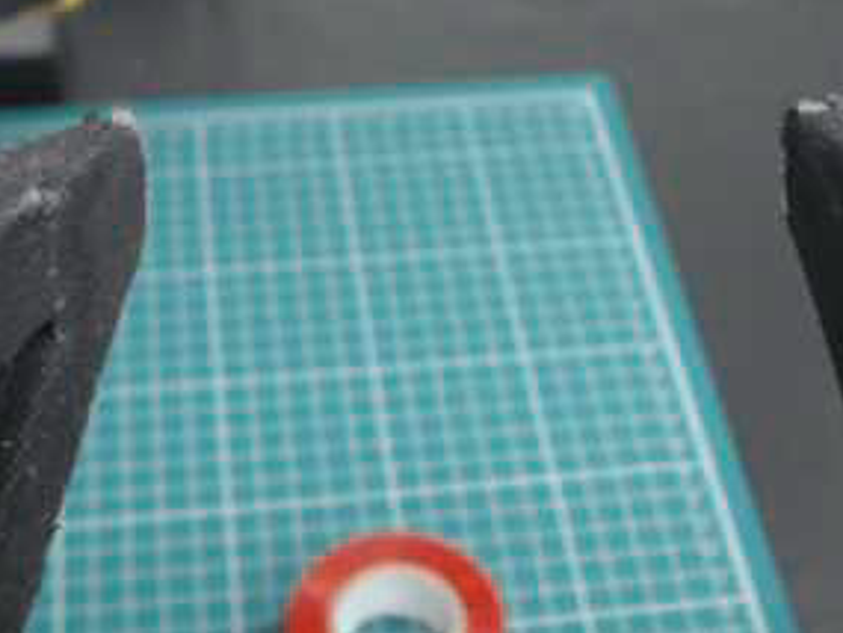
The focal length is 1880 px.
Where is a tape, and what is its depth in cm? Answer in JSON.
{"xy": [397, 572], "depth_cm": 52.7}
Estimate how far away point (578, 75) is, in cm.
73.4
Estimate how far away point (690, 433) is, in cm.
59.9
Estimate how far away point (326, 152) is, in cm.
69.1
